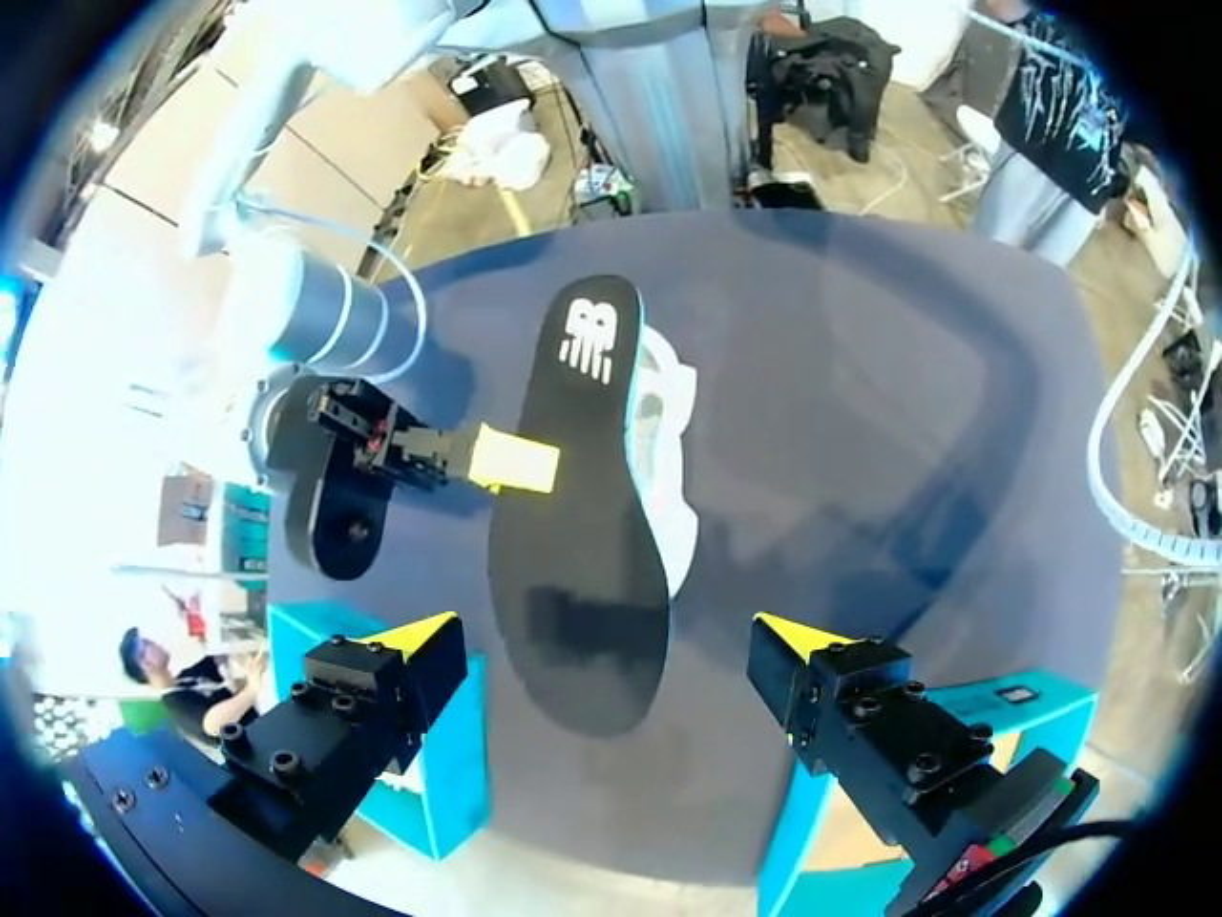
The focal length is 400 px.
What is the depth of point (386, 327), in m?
0.363
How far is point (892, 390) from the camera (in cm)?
38.1
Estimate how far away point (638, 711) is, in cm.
17.6
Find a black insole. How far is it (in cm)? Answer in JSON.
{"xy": [575, 564], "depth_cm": 18.4}
